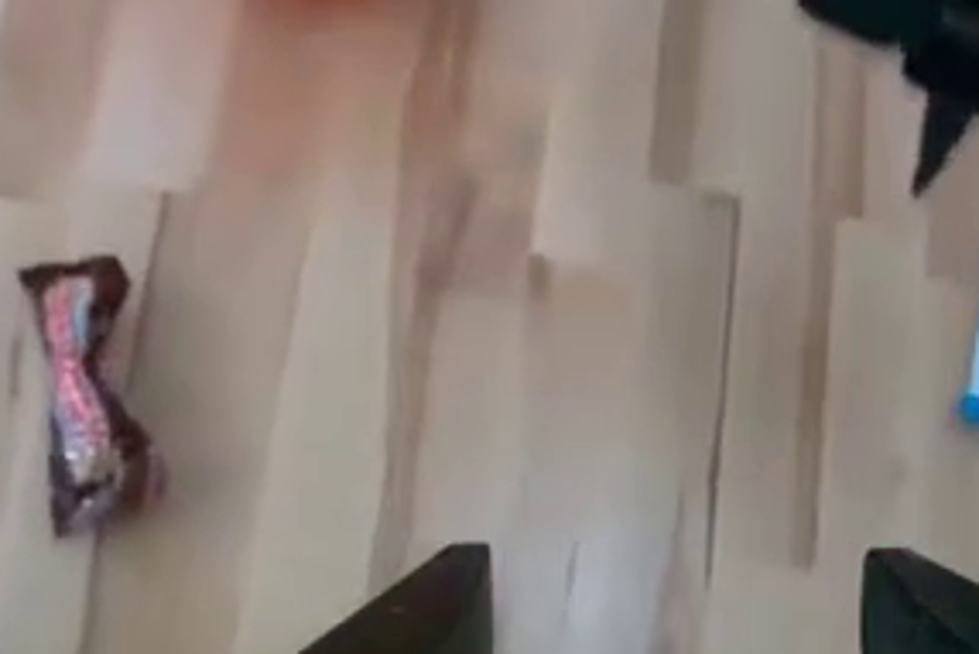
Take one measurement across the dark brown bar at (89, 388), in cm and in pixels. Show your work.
Actual span ≈ 9.2 cm
Opposite edges: (73, 262), (106, 517)
Apparent span = √((106 - 73)² + (517 - 262)²) = 257 px
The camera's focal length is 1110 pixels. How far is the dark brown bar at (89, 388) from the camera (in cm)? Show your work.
Distance = focal length · actual span / apparent span = 1110 · 9.2 / 257 = 39.7 cm
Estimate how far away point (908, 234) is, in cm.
49.2
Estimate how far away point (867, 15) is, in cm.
32.2
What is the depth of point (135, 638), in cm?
38.9
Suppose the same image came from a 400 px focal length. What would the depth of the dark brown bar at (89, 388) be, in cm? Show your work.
Distance = focal length · actual span / apparent span = 400 · 9.2 / 257 = 14.3 cm
